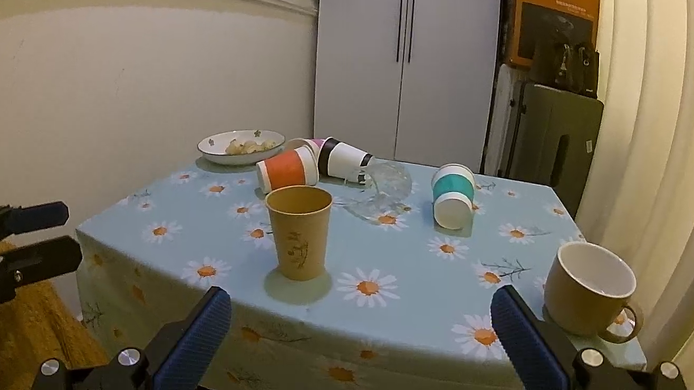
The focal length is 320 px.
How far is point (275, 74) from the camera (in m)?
1.427
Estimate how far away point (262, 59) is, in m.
1.296
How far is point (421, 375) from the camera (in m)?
0.269
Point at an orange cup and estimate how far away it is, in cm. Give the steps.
Location: (290, 168)
Endpoints: (258, 178), (316, 163)
Span in the image = √((316 − 258)² + (178 − 163)²) = 60 px
Physical span ≈ 9.9 cm
Depth = focal length × physical span ÷ span in the image = 320 × 9.9 ÷ 60 = 52.8 cm
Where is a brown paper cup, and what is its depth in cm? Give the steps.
Location: (302, 202)
Endpoints: (298, 185), (298, 280)
Span in the image = 280 − 185 = 95 px
Physical span ≈ 10.5 cm
Depth = focal length × physical span ÷ span in the image = 320 × 10.5 ÷ 95 = 35.4 cm
